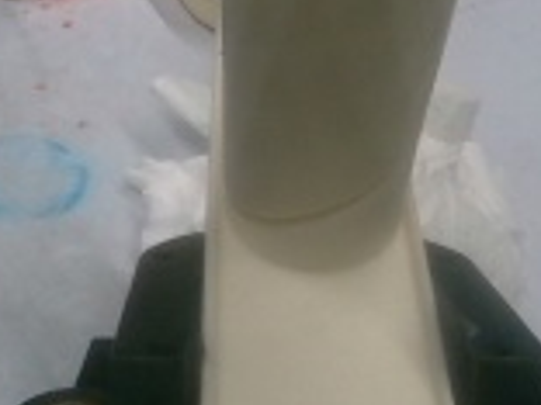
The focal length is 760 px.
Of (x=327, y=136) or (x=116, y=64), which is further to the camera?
(x=116, y=64)

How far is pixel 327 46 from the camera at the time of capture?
8.1 centimetres

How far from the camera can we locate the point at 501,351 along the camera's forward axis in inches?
3.30

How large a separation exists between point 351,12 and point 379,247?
0.033m

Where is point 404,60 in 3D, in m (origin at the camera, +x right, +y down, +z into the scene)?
(0.014, -0.015, 0.084)

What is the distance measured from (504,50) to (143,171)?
187 mm

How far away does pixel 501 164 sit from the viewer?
302 millimetres

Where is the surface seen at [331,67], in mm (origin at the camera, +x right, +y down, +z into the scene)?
(6, -14, 82)

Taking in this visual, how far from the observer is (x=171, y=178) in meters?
0.270

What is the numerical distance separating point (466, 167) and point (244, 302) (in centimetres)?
20.1

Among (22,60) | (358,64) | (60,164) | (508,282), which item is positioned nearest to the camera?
(358,64)

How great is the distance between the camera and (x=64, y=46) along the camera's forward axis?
1.070 ft

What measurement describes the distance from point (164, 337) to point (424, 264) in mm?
36

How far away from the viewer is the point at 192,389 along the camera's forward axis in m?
0.082

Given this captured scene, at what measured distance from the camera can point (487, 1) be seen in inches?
15.36

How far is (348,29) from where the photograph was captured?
79 millimetres

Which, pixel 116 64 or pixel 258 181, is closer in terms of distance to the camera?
pixel 258 181

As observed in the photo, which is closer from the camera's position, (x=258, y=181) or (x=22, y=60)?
(x=258, y=181)

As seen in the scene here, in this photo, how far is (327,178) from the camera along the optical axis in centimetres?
9.4

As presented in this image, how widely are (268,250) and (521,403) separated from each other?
1.43 inches

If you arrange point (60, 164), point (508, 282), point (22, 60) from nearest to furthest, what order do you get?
point (508, 282) < point (60, 164) < point (22, 60)

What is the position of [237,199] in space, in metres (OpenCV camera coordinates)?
(-0.004, 0.000, 0.101)
